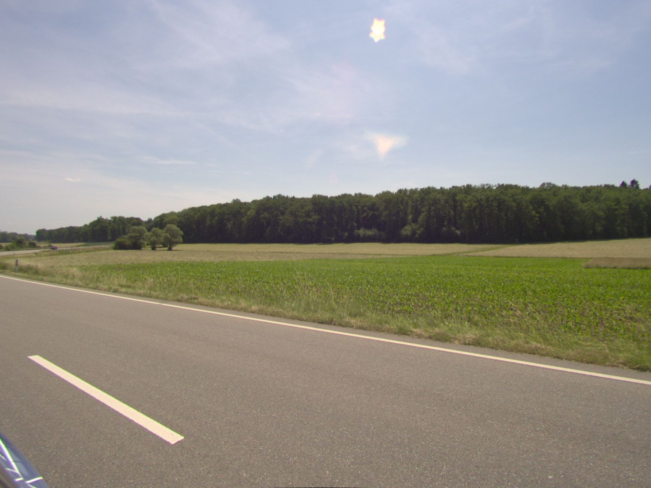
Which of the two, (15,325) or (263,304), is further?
(263,304)

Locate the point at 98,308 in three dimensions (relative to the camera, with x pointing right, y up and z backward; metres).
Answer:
(-5.97, -1.67, -10.65)

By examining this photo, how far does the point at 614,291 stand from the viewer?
21533 millimetres

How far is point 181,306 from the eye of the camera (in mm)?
10755

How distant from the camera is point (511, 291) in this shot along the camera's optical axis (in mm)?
21548

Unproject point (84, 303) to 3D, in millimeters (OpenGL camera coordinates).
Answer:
(-7073, -1695, -11903)

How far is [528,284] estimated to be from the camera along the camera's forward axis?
25.6 m

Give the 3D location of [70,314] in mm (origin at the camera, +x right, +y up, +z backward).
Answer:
(-6038, -1643, -9580)

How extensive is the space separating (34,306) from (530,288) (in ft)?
74.2

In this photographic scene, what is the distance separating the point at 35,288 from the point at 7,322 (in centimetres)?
1019

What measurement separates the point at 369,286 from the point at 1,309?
1856 centimetres

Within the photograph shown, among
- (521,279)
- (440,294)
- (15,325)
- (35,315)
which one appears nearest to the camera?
(15,325)

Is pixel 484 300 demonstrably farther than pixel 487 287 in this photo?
No

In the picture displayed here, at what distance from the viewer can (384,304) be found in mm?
17338

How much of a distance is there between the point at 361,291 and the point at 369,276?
30.4ft

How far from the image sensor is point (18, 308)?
11.0 m

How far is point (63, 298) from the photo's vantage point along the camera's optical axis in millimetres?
13216

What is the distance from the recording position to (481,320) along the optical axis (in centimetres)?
1351

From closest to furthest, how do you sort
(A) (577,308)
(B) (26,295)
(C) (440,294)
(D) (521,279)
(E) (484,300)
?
1. (B) (26,295)
2. (A) (577,308)
3. (E) (484,300)
4. (C) (440,294)
5. (D) (521,279)

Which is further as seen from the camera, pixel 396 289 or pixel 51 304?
pixel 396 289

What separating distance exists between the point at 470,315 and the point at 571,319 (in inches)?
155

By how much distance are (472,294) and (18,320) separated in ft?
59.4

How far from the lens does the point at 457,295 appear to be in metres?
21.1
